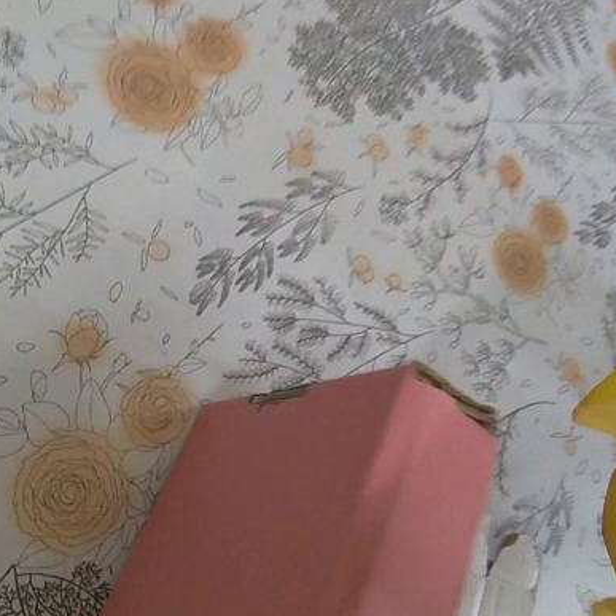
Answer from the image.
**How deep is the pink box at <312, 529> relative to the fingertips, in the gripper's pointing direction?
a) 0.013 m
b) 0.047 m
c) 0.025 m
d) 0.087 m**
c)

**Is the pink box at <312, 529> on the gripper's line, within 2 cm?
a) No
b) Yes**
a)

